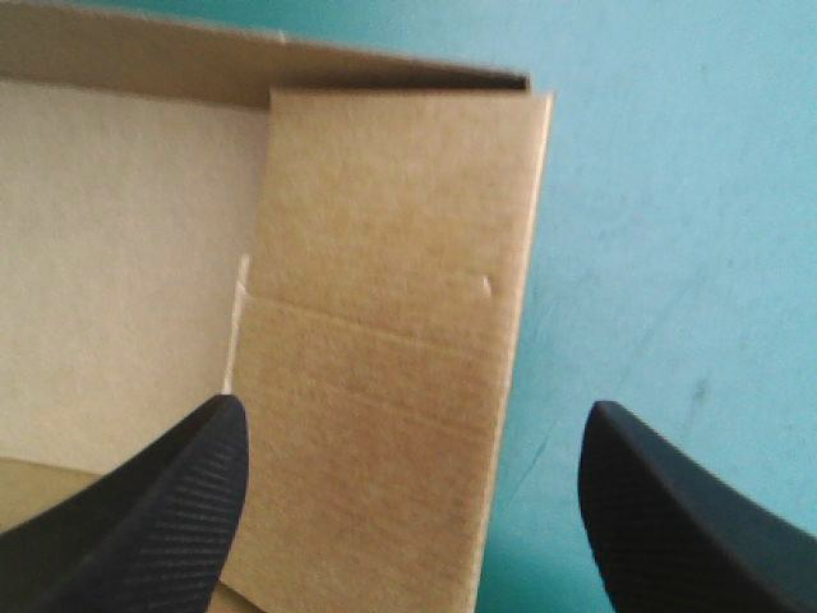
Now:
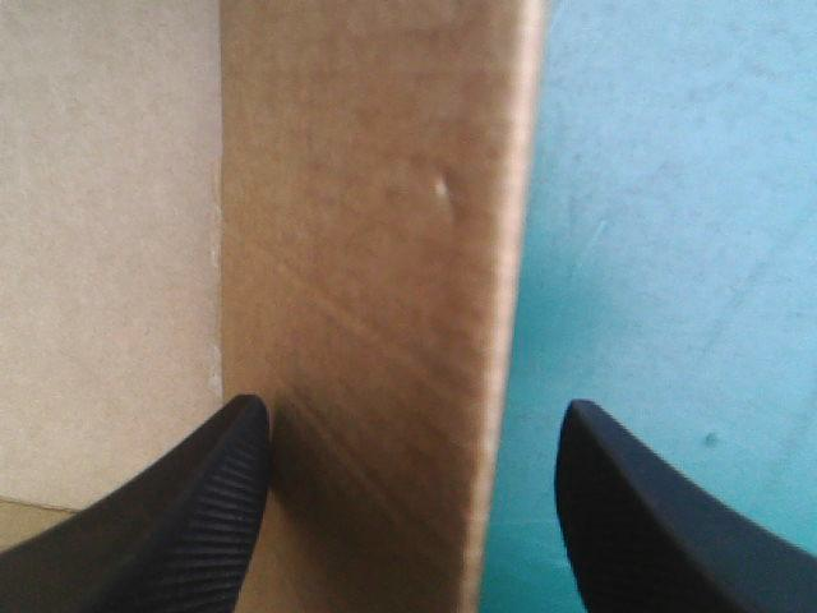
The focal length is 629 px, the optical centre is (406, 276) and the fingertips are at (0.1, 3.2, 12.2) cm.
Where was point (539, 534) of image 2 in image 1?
[520, 512]
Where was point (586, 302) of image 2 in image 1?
[547, 351]
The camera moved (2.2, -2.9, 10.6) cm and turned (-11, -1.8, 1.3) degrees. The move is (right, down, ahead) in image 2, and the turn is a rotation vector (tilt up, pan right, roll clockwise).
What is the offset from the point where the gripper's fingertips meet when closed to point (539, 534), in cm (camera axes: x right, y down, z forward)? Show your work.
Same point in image 1: (520, 512)
Lens distortion: small
Corrected for the turn = (520, 512) rotated by (11, 1.8, -1.3) degrees = (538, 380)
Parallax in y = 380 - 534 = -154 px
Pixels from centre = 380 - 276 = 104 px
Depth = (focal length · move down - pixels from centre · move ahead) / parallax = (629 · (-2.9) - 104 · 10.6) / (-154) = (-1824.1 - 1102.4) / (-154) = -2926.5 / (-154) = 19.0 cm
Right of the camera = (x - centre x) · depth / focal length = (539 - 406) · 19.0 / 629 = 4.0 cm
Down from the camera = (y - centre y) · depth / focal length = (534 - 276) · 19.0 / 629 = 7.8 cm
From the fingertips = (right, down, depth) - fingertips = (4.0, 7.8, 19.0) - (0.1, 3.2, 12.2) = (3.9, 4.6, 6.8) cm
Is that point where the fingertips would close? no
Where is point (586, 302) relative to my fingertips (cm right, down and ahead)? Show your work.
Same point in image 1: (547, 351)
Lens distortion: small
Corrected for the turn = (547, 351) rotated by (11, 1.8, -1.3) degrees = (568, 226)
Parallax in y = 226 - 302 = -76 px
Pixels from centre = 226 - 276 = -50 px
Depth = (focal length · move down - pixels from centre · move ahead) / parallax = (629 · (-2.9) - (-50) · 10.6) / (-76) = (-1824.1 - (-530)) / (-76) = -1294.1 / (-76) = 17.0 cm
Right of the camera = (x - centre x) · depth / focal length = (586 - 406) · 17.0 / 629 = 4.9 cm
Down from the camera = (y - centre y) · depth / focal length = (302 - 276) · 17.0 / 629 = 0.7 cm
From the fingertips = (right, down, depth) - fingertips = (4.9, 0.7, 17.0) - (0.1, 3.2, 12.2) = (4.8, -2.5, 4.8) cm
Is that point where the fingertips would close? no
